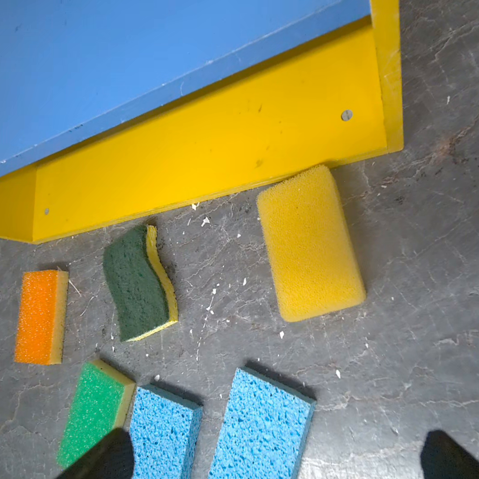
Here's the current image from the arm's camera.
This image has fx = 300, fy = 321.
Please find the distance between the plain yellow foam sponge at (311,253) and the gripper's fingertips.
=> Around 0.168 meters, I'd say.
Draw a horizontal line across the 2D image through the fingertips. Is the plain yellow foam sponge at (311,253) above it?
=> Yes.
